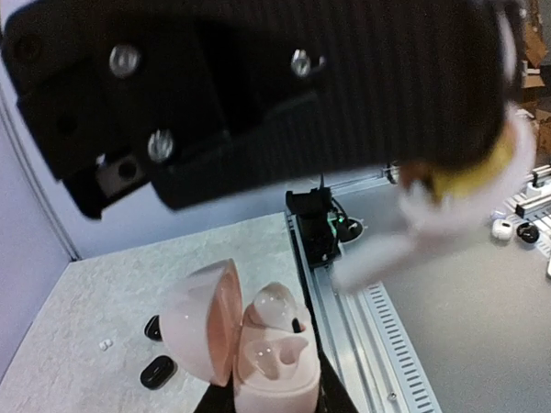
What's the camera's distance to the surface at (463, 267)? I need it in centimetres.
It's roughly 49.5 cm from the lens.
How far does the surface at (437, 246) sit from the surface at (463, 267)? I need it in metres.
I get 0.078 m.
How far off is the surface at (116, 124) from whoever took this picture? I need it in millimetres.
Depth: 74 mm.
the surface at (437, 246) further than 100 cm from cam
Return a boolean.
false
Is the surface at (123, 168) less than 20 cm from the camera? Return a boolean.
true
